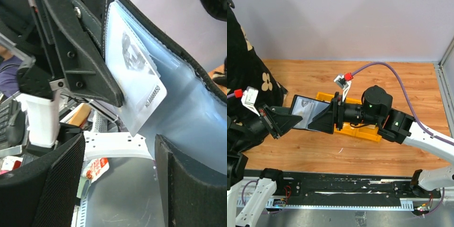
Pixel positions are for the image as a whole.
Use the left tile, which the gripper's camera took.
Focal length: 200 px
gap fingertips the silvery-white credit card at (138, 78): 5 centimetres.
